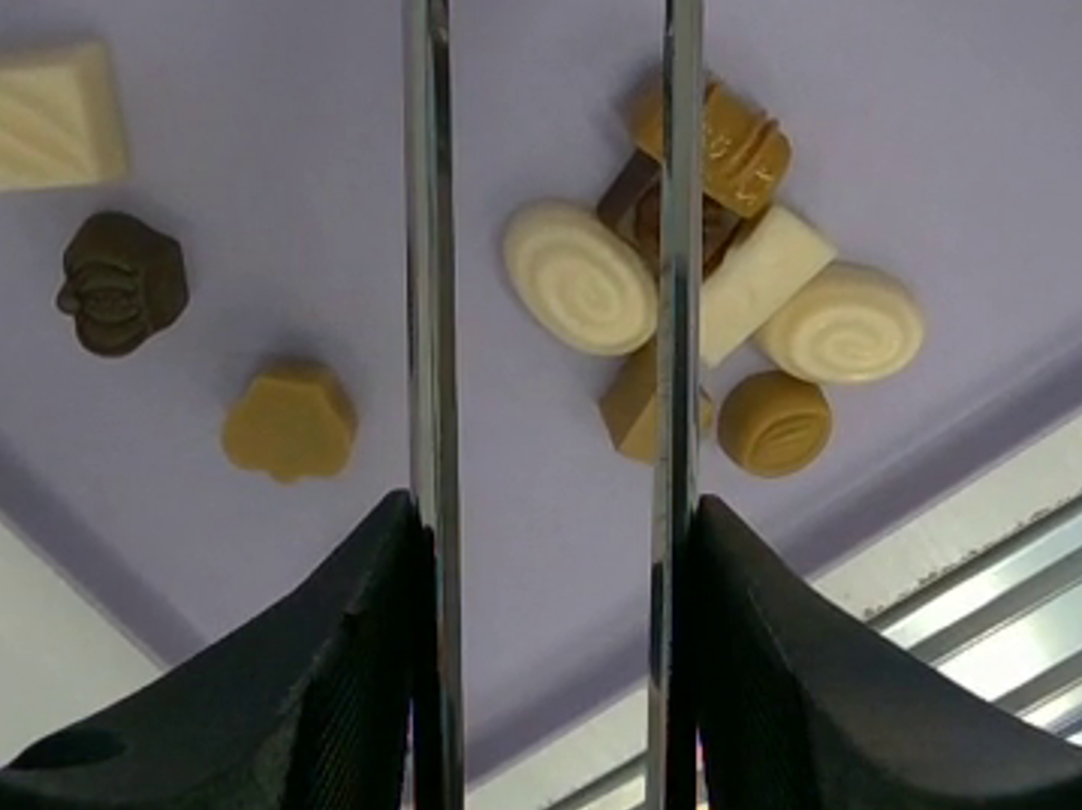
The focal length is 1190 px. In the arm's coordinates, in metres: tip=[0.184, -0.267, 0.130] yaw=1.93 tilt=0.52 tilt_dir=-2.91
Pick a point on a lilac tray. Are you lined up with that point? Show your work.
Lilac tray: at (1068, 4)
Going straight down, the gripper lands at: (517, 291)
Error right in the image ≈ 0.114 m
Error up in the image ≈ 0.057 m
Image right, in the arm's axes = (cos(yaw), sin(yaw)) = (cos(1.93), sin(1.93)) = (-0.352, 0.936)
Image up, in the arm's axes = (-sin(yaw), cos(yaw)) = (-0.936, -0.352)
Move = error right × image right + error up × image up = 0.114 × (-0.352, 0.936) + 0.057 × (-0.936, -0.352) = (-0.093, 0.087) m
New position = tip + move = (0.184, -0.267) + (-0.093, 0.087) = (0.091, -0.180) m
Length of the move = √((-0.093)² + 0.087²) = 0.127 m
Lined up (within 0.02 m)? 0.127 ≥ 0.02, so no
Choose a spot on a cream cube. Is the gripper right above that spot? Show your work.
Cream cube: at (37, 109)
Going straight down, the gripper lands at: (517, 291)
Error right in the image ≈ -0.089 m
Error up in the image ≈ 0.038 m
Image right, in the arm's axes = (cos(yaw), sin(yaw)) = (cos(1.93), sin(1.93)) = (-0.352, 0.936)
Image up, in the arm's axes = (-sin(yaw), cos(yaw)) = (-0.936, -0.352)
Move = error right × image right + error up × image up = -0.089 × (-0.352, 0.936) + 0.038 × (-0.936, -0.352) = (-0.004, -0.097) m
New position = tip + move = (0.184, -0.267) + (-0.004, -0.097) = (0.180, -0.364) m
Length of the move = √((-0.004)² + (-0.097)²) = 0.097 m
Lined up (within 0.02 m)? 0.097 ≥ 0.02, so no
